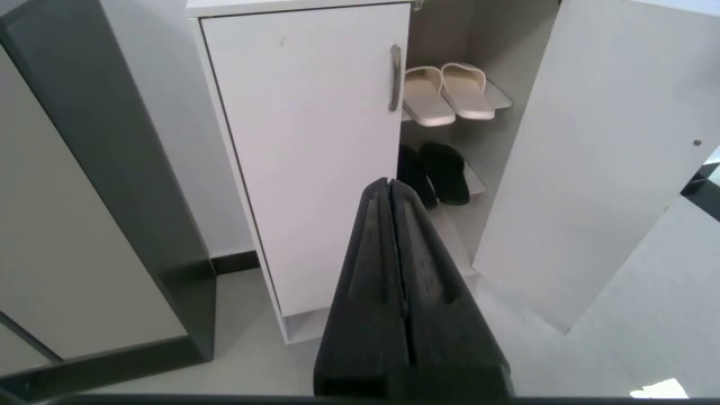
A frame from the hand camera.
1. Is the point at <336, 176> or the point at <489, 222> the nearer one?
the point at <336, 176>
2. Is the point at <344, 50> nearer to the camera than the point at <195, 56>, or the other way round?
the point at <344, 50>
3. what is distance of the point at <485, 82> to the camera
29 inches
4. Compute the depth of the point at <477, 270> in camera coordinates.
36 inches
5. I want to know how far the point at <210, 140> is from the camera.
32 inches
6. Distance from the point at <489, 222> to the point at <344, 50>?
20 inches
